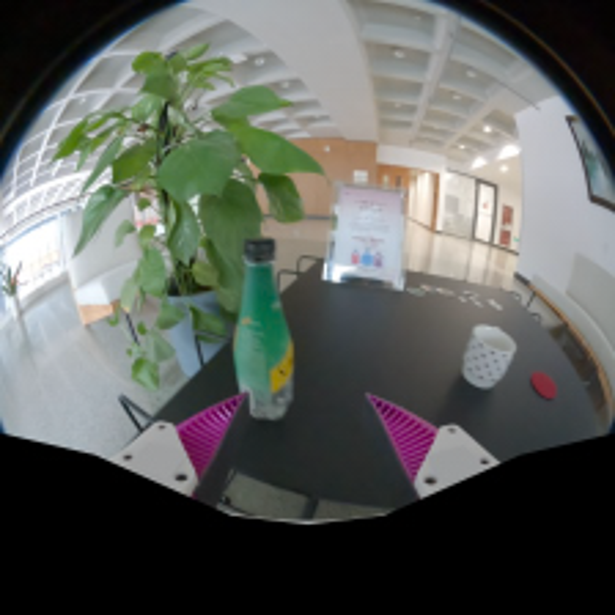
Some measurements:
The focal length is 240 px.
In this picture, how far from the camera is the spot at x=352, y=432 (m)? Reply in plain English. -> I'd say 0.257 meters.
Can you see the sign stand? Answer yes or no. -> Yes
Any dark table in view? Answer yes or no. -> Yes
The spot at x=190, y=229 vs the white patterned cup: is the first one farther from the camera? Answer yes or no. -> Yes
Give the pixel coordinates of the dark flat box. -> This photo doesn't show any dark flat box.
am i right that the spot at x=418, y=193 is further from camera than the green bottle
Answer yes or no. -> Yes
